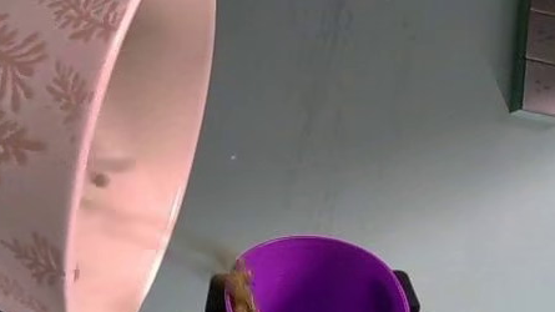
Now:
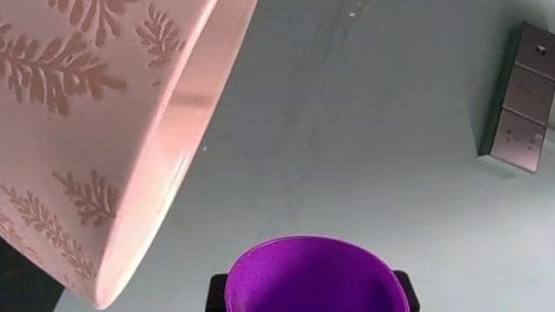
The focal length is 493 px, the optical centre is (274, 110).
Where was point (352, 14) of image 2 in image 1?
out of view
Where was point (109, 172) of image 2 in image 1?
[47, 233]
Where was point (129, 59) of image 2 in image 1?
[43, 119]
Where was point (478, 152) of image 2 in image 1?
[509, 109]
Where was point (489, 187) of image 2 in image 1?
[528, 142]
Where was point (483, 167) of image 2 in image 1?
[517, 123]
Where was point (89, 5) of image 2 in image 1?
[1, 73]
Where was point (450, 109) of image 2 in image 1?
[472, 70]
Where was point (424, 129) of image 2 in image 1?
[449, 96]
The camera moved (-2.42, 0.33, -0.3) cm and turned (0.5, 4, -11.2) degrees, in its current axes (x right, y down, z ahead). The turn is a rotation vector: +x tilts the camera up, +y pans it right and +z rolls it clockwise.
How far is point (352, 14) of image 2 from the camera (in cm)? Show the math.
Same point in image 1: out of view, so can't triangulate
Depth ≈ 86.2 cm
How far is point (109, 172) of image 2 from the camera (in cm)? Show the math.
Same point in image 1: (47, 233)
Lens distortion: small
Corrected for the turn = (47, 233) rotated by (-0.5, -4, 11.2) degrees = (-18, 190)
Parallax in x = -18 - 109 = -127 px
Pixels from centre = -18 - 274 = -292 px
Depth = (focal length × move right - pixels from centre × move ahead) / parallax = (493 × (-2.42) - (-292) × (-0.3)) / (-127) = (-1193.06 - 87.6) / (-127) = -1280.66 / (-127) = 10.1 cm
